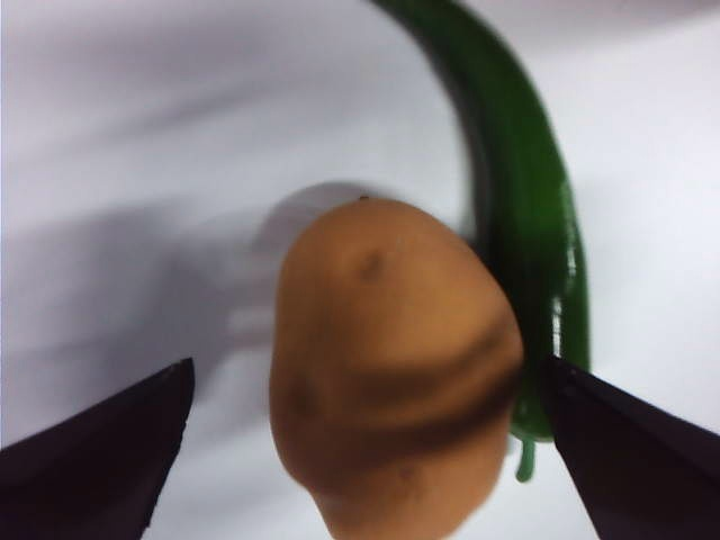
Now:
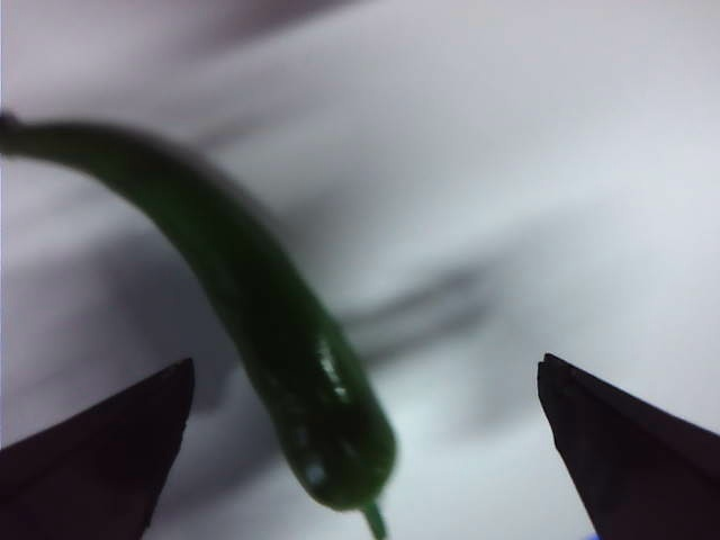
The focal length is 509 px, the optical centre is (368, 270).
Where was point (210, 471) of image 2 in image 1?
on the gripper
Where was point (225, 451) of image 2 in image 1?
on the gripper
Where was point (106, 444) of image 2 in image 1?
on the gripper
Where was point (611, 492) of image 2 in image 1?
on the gripper
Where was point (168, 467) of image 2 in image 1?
on the gripper
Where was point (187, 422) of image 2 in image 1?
on the gripper
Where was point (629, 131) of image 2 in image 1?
out of view
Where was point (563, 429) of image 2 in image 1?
on the gripper
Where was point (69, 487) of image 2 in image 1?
on the gripper
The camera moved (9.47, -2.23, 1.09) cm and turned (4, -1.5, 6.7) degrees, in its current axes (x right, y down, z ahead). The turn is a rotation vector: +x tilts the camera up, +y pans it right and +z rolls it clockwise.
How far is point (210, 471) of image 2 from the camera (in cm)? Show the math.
In image 1: it moves with the camera, so can't triangulate
Estimated depth ≈ 10.4 cm
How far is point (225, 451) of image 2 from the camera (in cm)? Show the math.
In image 1: it moves with the camera, so can't triangulate
Estimated depth ≈ 11.1 cm
